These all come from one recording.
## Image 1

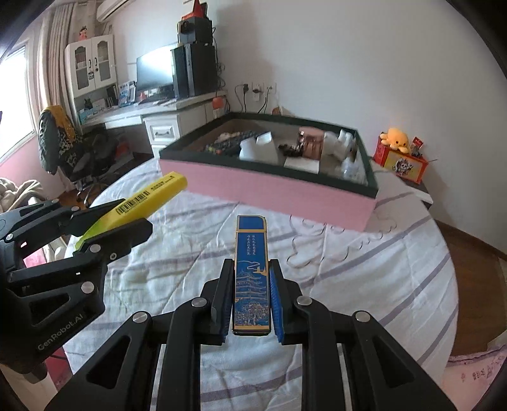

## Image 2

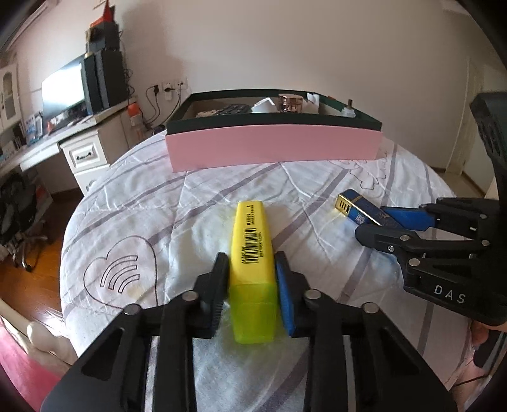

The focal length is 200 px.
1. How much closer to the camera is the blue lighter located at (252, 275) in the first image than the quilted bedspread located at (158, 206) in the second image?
5.7 centimeters
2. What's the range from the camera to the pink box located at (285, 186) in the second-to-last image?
20.2 centimeters
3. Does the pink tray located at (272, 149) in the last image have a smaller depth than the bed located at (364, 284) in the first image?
no
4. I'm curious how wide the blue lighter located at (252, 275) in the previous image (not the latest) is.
1.8 centimeters
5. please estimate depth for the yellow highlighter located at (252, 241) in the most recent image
11.8 centimeters
